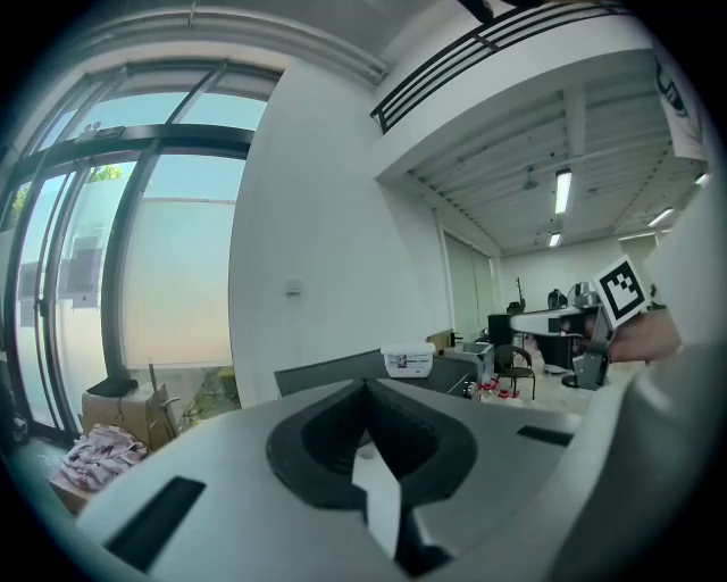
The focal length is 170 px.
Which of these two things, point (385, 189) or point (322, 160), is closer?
point (322, 160)

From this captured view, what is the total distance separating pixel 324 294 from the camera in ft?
3.83

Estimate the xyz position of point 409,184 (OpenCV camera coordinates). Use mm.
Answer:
(597, -1362, 1882)

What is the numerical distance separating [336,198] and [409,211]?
3.346 feet

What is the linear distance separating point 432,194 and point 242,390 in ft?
9.68

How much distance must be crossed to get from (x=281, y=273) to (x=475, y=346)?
2.25 m

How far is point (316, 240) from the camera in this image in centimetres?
117.0

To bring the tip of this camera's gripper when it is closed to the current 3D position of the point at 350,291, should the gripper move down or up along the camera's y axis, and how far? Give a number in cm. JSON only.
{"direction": "up", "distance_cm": 7.2}

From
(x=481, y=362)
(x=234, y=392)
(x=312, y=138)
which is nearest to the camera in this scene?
(x=234, y=392)

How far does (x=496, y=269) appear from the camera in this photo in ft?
14.38

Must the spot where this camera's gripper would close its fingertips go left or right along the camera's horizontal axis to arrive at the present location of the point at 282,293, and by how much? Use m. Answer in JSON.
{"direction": "left", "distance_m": 0.494}

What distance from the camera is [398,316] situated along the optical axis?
1.59 m

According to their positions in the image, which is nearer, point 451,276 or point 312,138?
point 312,138

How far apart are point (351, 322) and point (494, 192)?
2.91 meters

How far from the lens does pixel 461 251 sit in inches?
126.17

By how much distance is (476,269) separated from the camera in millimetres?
3650

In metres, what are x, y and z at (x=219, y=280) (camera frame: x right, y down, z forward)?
(-1.025, -0.101, 1.036)

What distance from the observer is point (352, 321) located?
4.205ft

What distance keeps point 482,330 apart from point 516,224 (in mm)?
2562

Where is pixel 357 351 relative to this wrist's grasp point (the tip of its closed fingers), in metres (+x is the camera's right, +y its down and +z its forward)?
(-0.040, 0.391, 1.168)

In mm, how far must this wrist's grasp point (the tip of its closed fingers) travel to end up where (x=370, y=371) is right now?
544

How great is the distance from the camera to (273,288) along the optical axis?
3.180 feet

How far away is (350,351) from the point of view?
1242 mm

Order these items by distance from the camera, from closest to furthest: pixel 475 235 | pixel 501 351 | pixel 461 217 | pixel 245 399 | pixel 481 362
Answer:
1. pixel 245 399
2. pixel 481 362
3. pixel 501 351
4. pixel 461 217
5. pixel 475 235

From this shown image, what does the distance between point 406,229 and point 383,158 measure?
0.80 metres

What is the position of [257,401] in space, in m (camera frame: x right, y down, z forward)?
(-0.611, 0.633, 0.819)

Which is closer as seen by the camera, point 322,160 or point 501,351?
point 322,160
